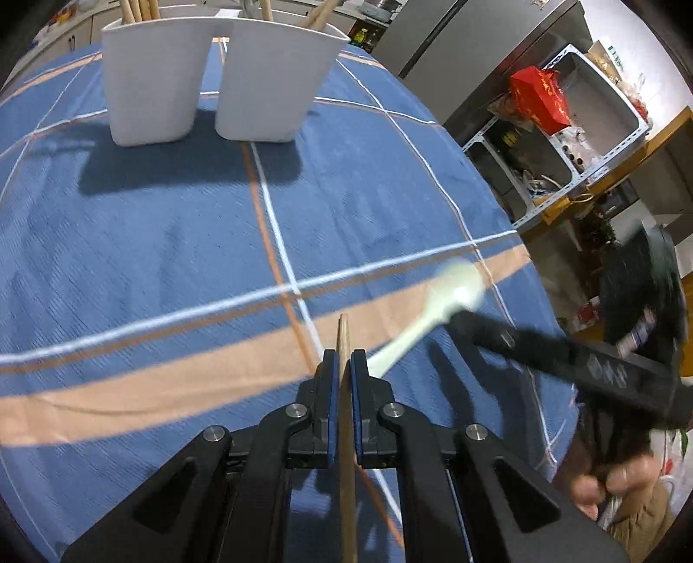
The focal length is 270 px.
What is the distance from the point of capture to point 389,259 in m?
0.177

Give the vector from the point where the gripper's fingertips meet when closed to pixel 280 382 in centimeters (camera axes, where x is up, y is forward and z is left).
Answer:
(-0.9, -1.3, 3.0)

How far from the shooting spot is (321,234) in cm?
16.0

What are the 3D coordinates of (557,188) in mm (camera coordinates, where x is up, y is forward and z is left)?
(548, 1030, -1156)

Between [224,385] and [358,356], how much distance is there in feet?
0.204

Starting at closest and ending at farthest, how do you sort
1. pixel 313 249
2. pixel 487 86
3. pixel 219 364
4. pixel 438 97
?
pixel 219 364 → pixel 313 249 → pixel 487 86 → pixel 438 97

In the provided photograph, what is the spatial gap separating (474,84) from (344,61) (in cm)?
108.5

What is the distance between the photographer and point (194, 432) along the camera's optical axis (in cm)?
9.1

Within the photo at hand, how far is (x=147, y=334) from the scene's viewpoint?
9.7 centimetres

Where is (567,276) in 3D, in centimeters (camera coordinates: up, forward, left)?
(13.2, 214.1, -241.6)

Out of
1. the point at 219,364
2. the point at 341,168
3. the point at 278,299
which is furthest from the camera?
the point at 341,168

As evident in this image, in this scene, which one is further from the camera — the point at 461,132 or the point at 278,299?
the point at 461,132

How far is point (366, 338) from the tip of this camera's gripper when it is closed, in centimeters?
2.1

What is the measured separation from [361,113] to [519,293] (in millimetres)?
264

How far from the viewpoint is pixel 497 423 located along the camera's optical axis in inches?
6.43

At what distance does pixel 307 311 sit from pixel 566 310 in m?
3.094

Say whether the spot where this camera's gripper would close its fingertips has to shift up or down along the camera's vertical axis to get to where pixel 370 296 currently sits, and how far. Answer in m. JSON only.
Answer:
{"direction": "up", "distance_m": 0.030}

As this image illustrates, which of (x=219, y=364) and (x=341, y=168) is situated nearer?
(x=219, y=364)

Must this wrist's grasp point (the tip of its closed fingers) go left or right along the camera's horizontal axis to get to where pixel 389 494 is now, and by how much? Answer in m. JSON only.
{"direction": "right", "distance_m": 0.025}

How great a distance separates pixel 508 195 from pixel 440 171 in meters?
1.680

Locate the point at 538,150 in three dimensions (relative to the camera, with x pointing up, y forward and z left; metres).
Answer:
(0.839, 1.135, -1.173)

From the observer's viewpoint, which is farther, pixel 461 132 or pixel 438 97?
pixel 461 132

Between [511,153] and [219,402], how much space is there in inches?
69.36

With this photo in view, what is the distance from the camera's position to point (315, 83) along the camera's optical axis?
0.133 metres

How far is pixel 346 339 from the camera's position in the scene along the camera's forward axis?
0.434ft

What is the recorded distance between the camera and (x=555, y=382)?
22.2cm

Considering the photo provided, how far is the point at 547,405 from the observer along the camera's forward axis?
20.1cm
